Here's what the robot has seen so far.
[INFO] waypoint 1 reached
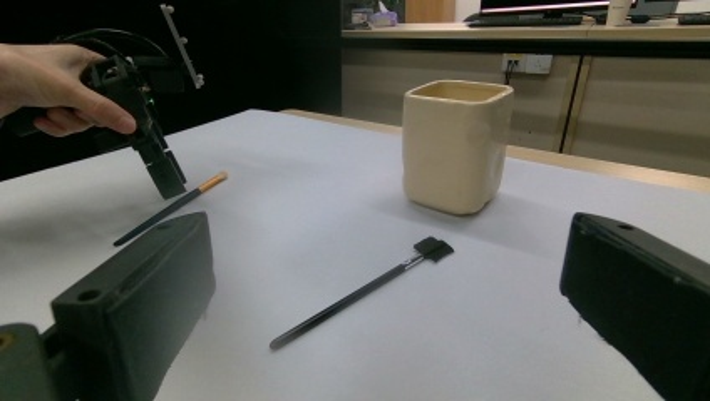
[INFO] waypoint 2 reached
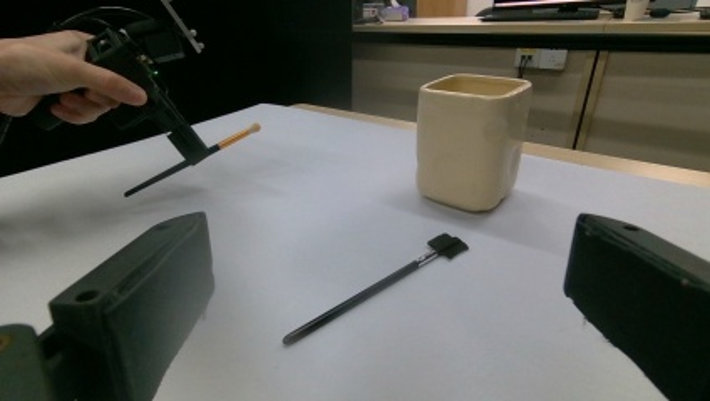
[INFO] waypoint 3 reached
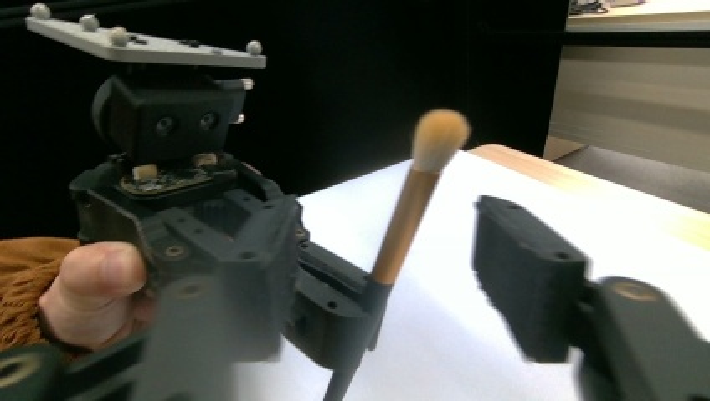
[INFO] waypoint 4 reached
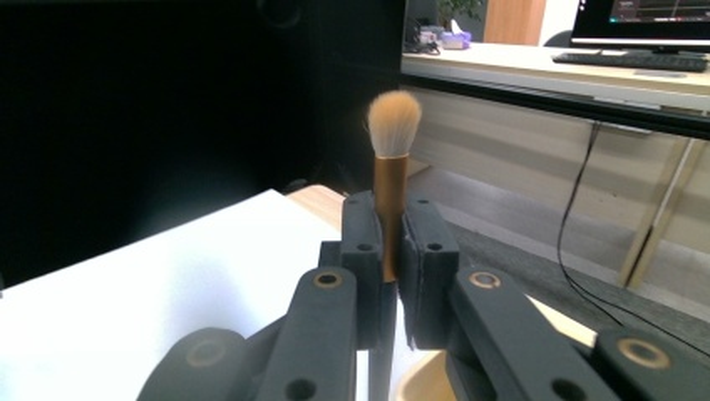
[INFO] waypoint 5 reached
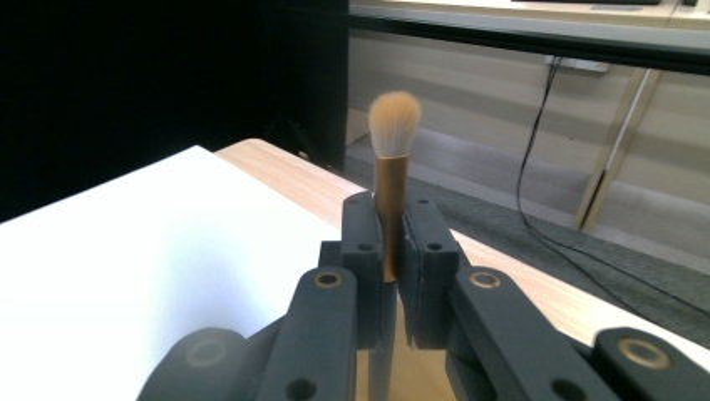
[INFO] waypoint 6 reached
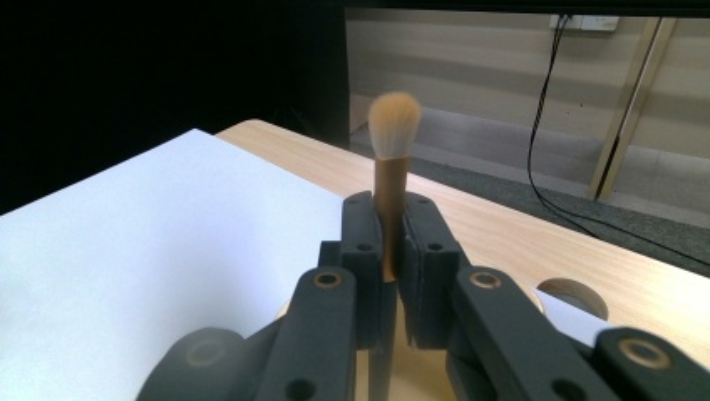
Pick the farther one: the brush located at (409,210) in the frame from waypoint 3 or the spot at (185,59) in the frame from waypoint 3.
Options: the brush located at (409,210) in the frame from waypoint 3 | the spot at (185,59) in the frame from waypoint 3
the spot at (185,59) in the frame from waypoint 3
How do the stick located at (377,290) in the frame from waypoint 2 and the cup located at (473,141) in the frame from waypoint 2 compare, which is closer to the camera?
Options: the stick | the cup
the stick
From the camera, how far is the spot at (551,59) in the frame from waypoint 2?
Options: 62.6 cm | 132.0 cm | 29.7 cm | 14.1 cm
132.0 cm
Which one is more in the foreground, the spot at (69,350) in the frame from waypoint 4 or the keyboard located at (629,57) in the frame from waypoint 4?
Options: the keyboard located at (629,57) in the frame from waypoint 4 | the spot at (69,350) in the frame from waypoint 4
the spot at (69,350) in the frame from waypoint 4
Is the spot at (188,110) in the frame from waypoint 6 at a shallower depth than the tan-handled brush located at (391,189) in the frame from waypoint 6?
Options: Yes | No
No
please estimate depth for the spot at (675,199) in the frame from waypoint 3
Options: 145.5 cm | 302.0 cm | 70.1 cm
145.5 cm
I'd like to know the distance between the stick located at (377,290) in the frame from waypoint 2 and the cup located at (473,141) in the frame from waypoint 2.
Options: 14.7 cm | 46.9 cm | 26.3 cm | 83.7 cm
14.7 cm
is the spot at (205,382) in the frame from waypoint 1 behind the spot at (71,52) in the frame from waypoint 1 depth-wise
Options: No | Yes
No
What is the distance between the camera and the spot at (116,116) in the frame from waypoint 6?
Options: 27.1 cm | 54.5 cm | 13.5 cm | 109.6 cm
109.6 cm
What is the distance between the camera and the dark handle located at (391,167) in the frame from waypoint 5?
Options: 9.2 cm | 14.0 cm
9.2 cm
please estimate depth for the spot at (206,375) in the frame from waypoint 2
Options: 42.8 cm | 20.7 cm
20.7 cm
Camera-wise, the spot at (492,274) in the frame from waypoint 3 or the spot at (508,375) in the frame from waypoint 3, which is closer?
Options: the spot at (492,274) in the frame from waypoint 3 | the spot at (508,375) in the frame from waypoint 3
the spot at (492,274) in the frame from waypoint 3
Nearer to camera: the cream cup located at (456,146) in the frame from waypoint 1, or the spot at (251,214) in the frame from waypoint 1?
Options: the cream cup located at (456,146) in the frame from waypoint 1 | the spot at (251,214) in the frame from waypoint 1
the cream cup located at (456,146) in the frame from waypoint 1
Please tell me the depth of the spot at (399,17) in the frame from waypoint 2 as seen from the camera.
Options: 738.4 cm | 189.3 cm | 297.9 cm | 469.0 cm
189.3 cm
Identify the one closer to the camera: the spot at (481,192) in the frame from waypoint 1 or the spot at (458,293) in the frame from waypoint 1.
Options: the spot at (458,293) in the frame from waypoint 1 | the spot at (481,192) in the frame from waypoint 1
the spot at (458,293) in the frame from waypoint 1
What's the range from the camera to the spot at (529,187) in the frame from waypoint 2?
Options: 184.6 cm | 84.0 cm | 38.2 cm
38.2 cm
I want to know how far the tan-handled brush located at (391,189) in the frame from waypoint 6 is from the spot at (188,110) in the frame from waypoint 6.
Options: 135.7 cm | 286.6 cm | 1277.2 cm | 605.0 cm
135.7 cm
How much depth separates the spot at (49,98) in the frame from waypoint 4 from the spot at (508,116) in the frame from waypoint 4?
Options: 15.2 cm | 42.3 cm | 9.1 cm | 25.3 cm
42.3 cm
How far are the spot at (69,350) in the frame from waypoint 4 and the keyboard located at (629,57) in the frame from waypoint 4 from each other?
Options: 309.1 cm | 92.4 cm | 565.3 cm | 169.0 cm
169.0 cm
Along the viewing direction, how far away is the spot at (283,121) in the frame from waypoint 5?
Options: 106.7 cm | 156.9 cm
156.9 cm
